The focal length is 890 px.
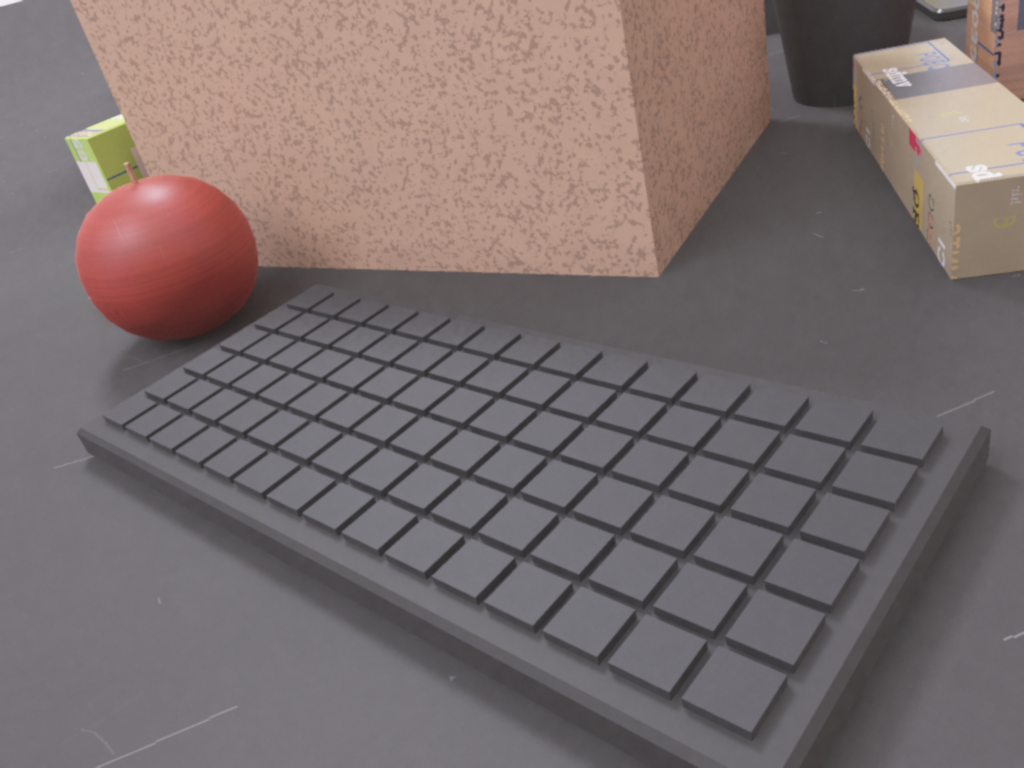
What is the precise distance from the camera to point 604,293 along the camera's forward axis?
1.267ft

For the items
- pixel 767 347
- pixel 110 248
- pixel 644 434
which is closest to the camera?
pixel 644 434

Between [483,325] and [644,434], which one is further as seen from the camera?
[483,325]

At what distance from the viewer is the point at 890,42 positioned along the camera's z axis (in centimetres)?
49.7

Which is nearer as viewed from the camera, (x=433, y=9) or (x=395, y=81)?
(x=433, y=9)

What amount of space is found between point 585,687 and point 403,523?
8.0 cm

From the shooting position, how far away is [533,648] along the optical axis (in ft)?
0.69

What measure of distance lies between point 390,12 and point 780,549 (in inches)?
10.96

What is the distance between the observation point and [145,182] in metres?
0.41

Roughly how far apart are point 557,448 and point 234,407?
137 millimetres

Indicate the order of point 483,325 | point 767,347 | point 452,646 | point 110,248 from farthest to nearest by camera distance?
1. point 110,248
2. point 483,325
3. point 767,347
4. point 452,646

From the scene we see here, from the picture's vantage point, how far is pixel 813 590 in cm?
20.3

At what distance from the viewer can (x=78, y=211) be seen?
696 millimetres

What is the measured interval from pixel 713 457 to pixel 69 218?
606 millimetres

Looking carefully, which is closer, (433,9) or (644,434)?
(644,434)

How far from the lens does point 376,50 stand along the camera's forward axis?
0.39 metres

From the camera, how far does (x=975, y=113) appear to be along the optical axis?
0.36 metres

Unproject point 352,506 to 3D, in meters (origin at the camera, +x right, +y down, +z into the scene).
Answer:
(-0.048, 0.037, 0.268)

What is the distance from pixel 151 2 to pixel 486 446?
1.008 feet

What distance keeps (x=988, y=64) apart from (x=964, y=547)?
0.35m

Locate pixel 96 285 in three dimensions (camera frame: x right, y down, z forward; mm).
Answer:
(-189, -45, 402)

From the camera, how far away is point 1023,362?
28.3 centimetres

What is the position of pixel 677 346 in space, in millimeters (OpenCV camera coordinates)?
(63, -14, 337)
